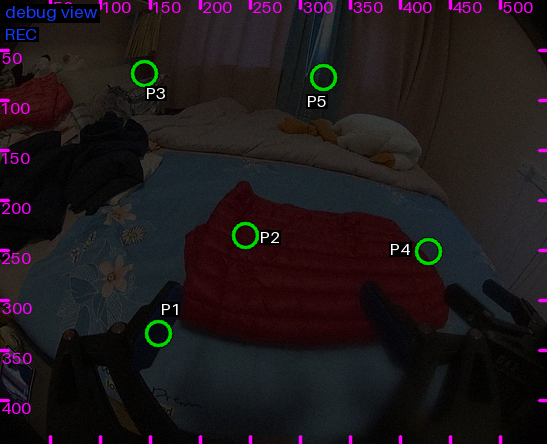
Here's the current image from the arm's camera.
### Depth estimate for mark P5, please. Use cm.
The depth is 114 centimeters.

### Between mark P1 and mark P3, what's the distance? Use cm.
~183 centimeters

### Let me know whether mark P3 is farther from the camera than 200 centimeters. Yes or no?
No

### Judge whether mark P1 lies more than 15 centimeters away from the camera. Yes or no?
No

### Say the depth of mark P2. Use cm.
Around 28 centimeters.

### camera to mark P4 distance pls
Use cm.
Roughly 46 centimeters.

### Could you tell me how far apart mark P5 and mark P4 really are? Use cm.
About 128 centimeters.

